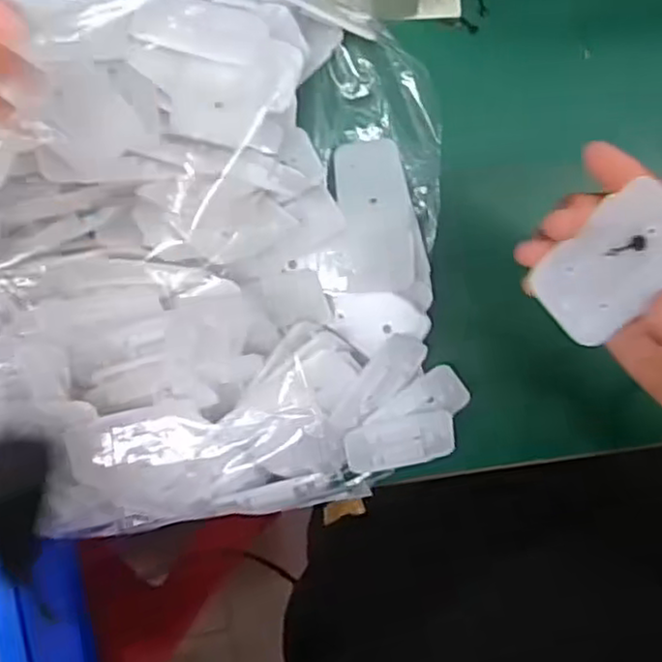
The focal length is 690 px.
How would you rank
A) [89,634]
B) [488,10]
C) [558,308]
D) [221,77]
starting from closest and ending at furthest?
[558,308] < [221,77] < [488,10] < [89,634]

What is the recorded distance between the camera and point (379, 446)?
45.3 centimetres

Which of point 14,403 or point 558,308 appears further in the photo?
point 14,403

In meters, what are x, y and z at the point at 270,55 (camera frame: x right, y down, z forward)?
(-0.033, -0.158, 0.387)

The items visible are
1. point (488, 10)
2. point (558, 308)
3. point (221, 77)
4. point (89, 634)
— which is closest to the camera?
point (558, 308)

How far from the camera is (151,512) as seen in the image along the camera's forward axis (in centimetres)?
45.3

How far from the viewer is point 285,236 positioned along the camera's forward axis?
434 millimetres

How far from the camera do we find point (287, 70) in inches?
15.48

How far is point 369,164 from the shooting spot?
0.437 meters

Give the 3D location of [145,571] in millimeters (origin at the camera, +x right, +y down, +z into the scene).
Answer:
(-246, 330, 1088)

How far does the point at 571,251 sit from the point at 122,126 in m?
0.251

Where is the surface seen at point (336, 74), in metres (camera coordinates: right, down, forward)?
(0.005, -0.168, 0.436)

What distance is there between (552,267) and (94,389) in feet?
0.885

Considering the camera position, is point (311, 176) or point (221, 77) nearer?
point (221, 77)

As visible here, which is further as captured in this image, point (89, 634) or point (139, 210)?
point (89, 634)

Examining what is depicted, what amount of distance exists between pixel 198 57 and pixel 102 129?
6.4 centimetres

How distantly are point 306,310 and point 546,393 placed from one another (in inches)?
6.91

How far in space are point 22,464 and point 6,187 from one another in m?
0.148

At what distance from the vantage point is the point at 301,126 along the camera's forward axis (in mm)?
441

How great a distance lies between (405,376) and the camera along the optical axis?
1.446 ft

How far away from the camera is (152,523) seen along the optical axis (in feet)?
1.493

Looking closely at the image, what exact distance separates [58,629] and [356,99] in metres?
0.538

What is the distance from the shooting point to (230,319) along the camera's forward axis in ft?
1.334
